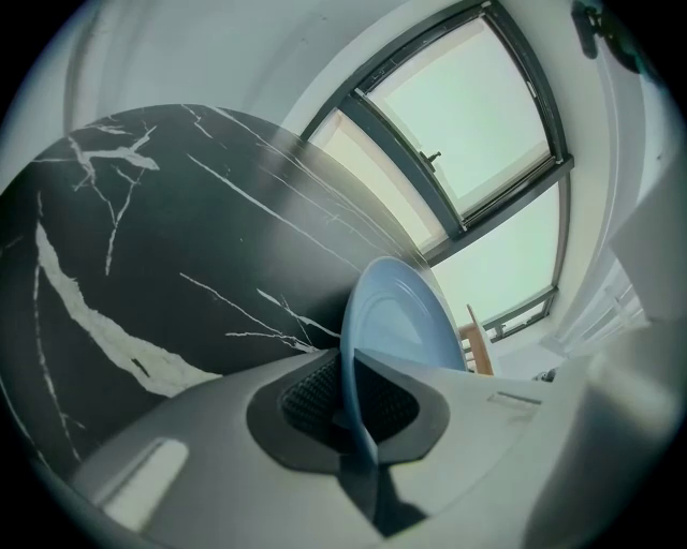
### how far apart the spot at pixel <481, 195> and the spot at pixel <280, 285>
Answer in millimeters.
1100 mm

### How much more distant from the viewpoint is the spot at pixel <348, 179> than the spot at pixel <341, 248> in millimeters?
200 mm

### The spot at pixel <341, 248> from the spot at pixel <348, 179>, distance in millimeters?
295 mm

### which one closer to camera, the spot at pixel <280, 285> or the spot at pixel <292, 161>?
The spot at pixel <280, 285>

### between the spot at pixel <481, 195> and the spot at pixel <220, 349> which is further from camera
The spot at pixel <481, 195>

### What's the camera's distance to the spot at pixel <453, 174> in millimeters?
655 mm

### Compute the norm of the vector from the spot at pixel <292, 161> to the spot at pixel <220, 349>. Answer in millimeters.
281 mm

